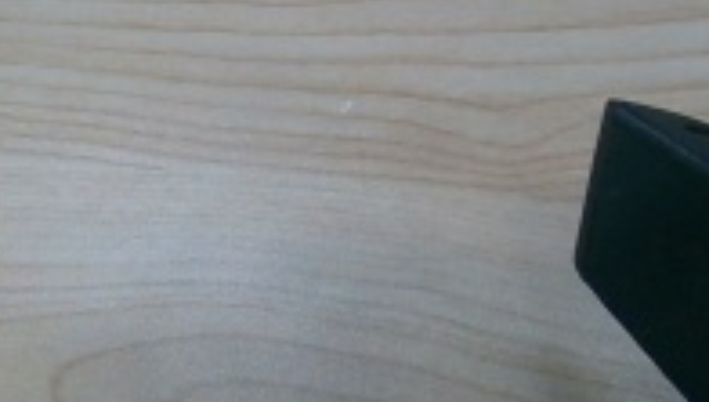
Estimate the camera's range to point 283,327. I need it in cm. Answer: 12.9 cm
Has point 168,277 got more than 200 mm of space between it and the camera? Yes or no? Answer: no
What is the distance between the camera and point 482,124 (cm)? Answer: 14.5 cm
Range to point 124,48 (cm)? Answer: 17.1 cm
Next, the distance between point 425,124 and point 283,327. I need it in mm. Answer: 45 mm
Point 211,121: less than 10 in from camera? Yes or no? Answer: yes
